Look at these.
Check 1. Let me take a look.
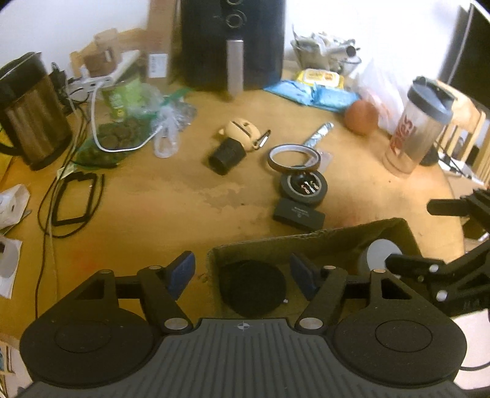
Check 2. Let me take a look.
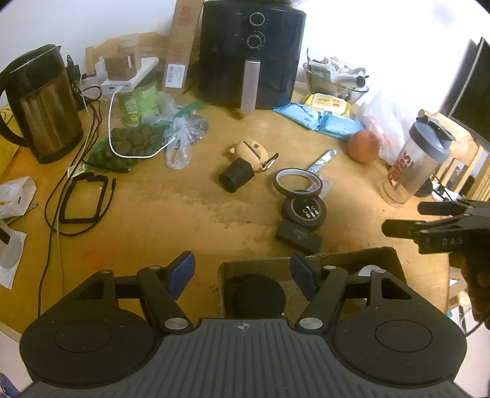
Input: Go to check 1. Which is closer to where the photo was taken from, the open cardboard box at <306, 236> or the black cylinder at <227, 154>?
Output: The nearer one is the open cardboard box.
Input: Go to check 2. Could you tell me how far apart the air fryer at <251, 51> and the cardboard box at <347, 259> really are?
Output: Looks like 0.448 metres.
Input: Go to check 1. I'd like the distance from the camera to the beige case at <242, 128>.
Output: The camera is 0.365 metres from the beige case at <242, 128>.
